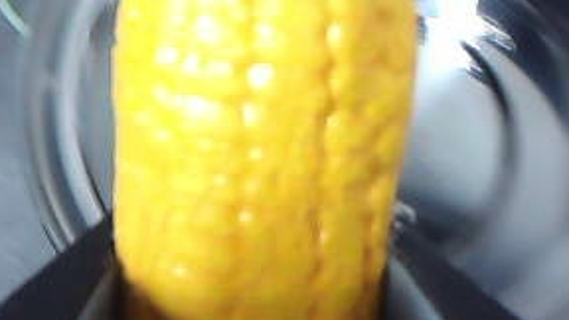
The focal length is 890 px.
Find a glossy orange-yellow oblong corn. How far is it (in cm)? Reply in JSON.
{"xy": [263, 46], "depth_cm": 9.5}
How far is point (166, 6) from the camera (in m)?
0.098
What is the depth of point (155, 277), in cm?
10.4
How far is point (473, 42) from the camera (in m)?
0.402
